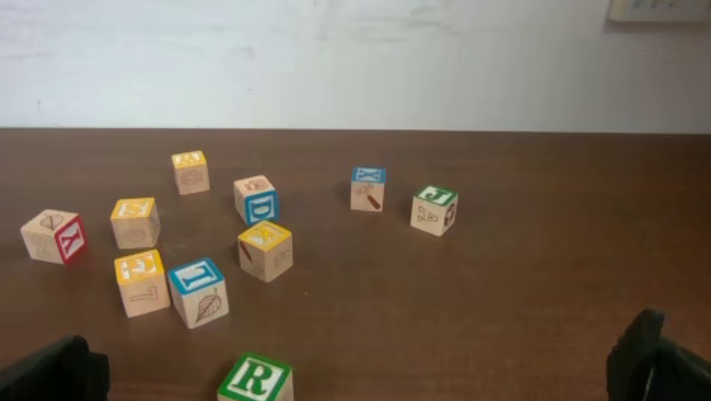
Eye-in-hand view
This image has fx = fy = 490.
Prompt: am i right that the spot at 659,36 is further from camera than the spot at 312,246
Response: yes

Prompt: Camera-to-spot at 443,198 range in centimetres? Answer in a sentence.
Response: It's roughly 42.9 centimetres from the lens.

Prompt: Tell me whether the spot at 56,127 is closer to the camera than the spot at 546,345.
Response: no

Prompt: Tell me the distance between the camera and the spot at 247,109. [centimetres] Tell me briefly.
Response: About 60.5 centimetres.

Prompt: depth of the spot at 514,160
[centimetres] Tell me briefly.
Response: Roughly 56.7 centimetres.

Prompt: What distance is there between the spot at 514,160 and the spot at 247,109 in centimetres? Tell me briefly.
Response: Approximately 32.6 centimetres.

